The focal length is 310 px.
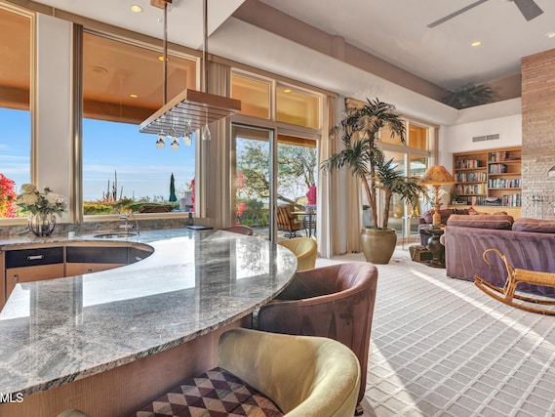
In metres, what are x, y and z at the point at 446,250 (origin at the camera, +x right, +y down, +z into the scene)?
(2.45, 0.61, 4.64)

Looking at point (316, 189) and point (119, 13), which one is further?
point (316, 189)

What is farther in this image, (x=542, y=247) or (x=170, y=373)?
(x=542, y=247)

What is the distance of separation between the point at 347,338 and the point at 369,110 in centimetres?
484

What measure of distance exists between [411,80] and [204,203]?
20.6 ft

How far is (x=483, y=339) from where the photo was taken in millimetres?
2673

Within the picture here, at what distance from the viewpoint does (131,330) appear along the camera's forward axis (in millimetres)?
838

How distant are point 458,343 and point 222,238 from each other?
2117 mm

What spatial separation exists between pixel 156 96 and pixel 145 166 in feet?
3.08

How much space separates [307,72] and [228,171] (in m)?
2.07

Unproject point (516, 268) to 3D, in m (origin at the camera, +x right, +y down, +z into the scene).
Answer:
(2.92, 0.73, 3.93)

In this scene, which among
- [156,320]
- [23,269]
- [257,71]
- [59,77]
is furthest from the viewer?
[257,71]

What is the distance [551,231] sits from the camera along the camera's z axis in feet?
12.2

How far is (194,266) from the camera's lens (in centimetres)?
161

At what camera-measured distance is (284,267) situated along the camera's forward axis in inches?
62.8

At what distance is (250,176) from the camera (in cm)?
504

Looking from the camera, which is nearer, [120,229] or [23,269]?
[23,269]

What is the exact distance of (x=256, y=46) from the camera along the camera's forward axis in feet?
13.9

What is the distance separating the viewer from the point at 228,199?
4549 millimetres

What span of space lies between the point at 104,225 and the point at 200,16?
2512mm

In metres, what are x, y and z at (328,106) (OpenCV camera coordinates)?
(0.96, -1.95, 6.01)

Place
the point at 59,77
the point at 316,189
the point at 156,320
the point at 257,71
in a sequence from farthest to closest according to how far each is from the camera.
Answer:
1. the point at 316,189
2. the point at 257,71
3. the point at 59,77
4. the point at 156,320

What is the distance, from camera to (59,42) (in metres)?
3.18
